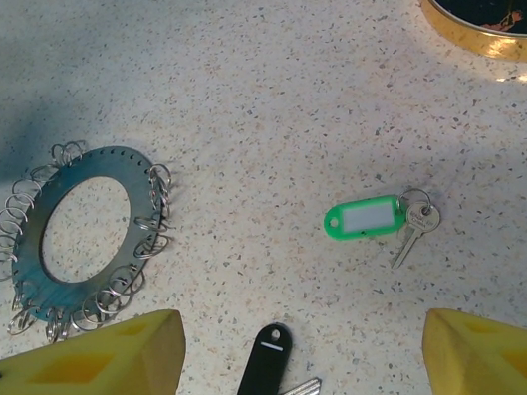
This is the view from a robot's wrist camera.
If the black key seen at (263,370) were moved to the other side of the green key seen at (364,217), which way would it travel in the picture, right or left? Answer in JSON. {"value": "right"}
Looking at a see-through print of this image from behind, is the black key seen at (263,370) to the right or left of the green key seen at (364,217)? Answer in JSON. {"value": "right"}
